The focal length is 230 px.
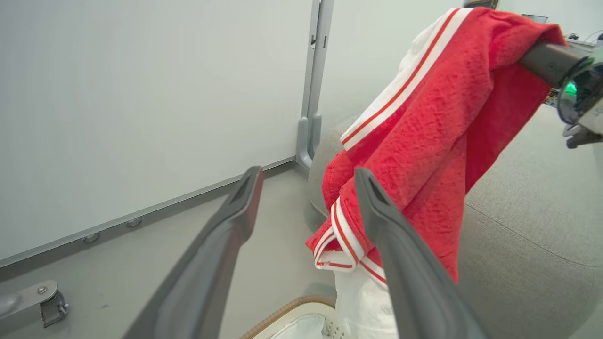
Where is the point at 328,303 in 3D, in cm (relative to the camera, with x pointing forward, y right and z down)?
(38.5, 4.7, 24.1)

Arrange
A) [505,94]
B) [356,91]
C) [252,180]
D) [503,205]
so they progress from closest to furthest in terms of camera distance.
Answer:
[252,180] → [505,94] → [503,205] → [356,91]

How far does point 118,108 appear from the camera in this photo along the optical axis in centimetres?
45.6

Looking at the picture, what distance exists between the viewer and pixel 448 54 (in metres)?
0.17

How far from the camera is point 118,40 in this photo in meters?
0.40

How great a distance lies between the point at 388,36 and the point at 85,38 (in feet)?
3.06

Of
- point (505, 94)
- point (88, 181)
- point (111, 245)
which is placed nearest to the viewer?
point (505, 94)

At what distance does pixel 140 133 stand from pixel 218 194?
33.4cm

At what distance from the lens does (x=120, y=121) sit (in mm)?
470

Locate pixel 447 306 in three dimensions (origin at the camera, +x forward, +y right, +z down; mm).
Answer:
(53, 35, 35)

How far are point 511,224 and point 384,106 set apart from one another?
1.034 ft

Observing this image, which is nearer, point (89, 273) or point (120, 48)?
point (120, 48)

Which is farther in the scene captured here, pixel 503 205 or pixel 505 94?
pixel 503 205

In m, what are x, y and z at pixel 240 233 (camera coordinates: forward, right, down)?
(0.083, -0.022, 0.026)

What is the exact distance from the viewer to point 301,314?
1.281 feet

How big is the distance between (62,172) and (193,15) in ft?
1.37

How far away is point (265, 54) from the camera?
61.2 cm

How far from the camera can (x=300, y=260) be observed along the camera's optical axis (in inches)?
24.06

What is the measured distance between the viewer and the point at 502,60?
0.15 meters

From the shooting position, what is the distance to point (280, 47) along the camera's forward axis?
0.63 metres

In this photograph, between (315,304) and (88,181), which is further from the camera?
(88,181)

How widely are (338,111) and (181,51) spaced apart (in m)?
0.61
